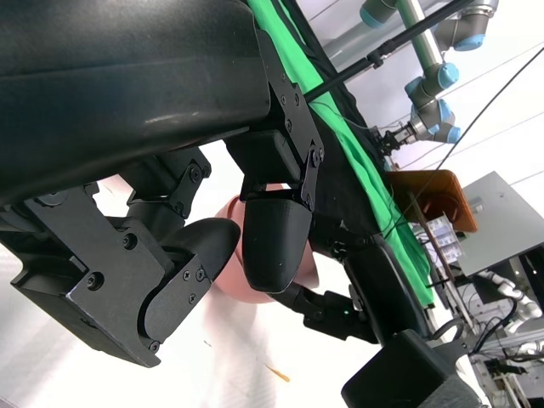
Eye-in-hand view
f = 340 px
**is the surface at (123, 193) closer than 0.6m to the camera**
yep

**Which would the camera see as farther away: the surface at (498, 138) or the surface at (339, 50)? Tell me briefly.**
the surface at (339, 50)

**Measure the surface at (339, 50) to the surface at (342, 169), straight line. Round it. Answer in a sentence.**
I'd say 1.7m.

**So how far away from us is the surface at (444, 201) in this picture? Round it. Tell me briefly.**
1.2m from the camera.

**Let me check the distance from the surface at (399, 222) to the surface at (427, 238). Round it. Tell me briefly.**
Best guess: 0.2m.

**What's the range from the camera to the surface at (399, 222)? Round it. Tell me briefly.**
About 1.1m.

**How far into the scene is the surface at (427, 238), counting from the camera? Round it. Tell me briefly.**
Around 1.2m.

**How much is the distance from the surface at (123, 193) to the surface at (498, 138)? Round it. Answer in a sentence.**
They're about 1.8m apart.

